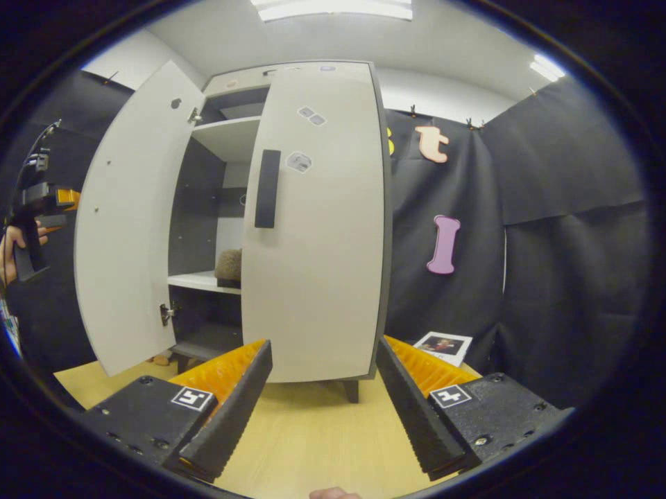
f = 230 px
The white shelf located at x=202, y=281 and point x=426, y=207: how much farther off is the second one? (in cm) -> 53.1
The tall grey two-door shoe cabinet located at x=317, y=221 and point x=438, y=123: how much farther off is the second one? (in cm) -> 59.6
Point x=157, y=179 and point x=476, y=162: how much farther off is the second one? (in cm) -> 58.7
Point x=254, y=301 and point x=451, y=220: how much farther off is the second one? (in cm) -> 58.6
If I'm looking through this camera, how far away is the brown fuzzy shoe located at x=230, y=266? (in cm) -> 38.9
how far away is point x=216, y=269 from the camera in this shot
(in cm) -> 38.5
